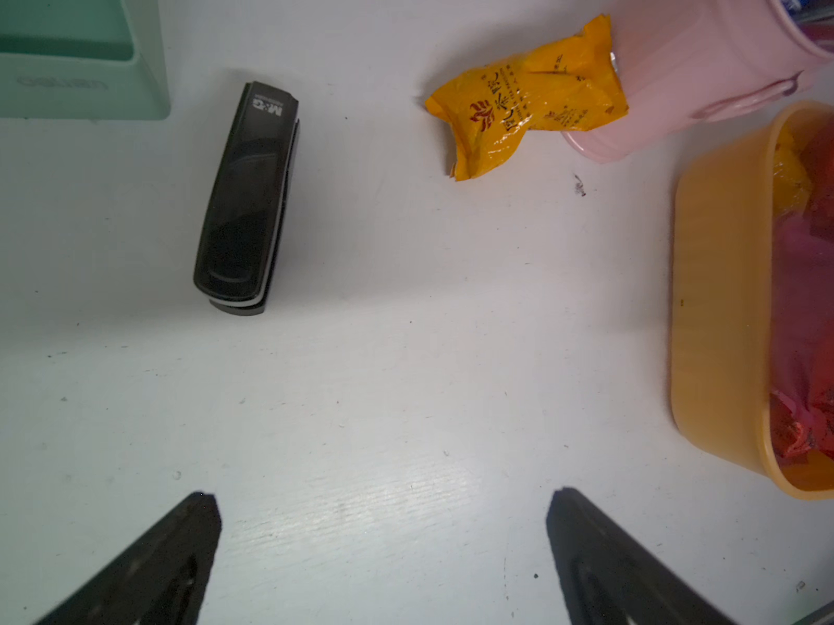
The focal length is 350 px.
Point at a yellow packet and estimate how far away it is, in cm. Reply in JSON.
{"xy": [553, 87], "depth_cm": 19.4}
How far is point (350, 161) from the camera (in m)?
0.211
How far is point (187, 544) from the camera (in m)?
0.081
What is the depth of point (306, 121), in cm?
20.4
